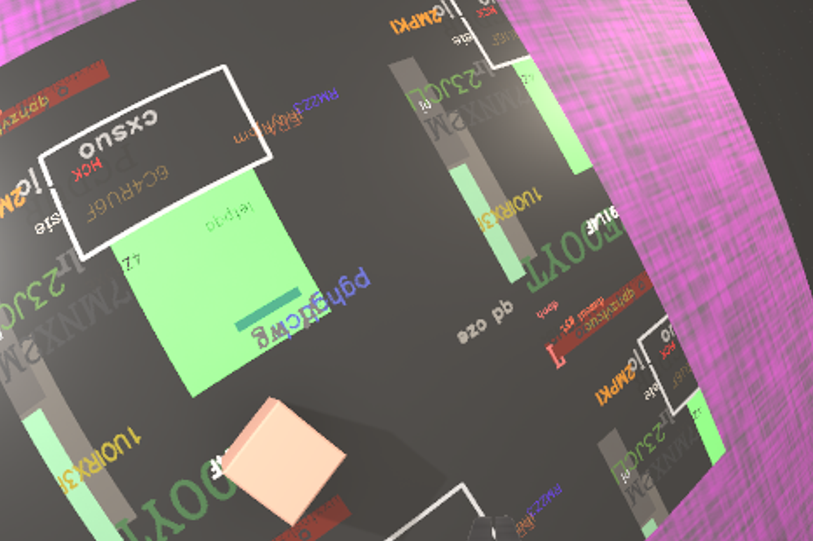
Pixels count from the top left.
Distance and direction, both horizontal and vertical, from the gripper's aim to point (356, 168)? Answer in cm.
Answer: 6cm left / 4cm up
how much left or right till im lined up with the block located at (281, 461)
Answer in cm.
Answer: 8cm left
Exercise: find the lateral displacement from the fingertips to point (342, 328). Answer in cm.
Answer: 7cm left
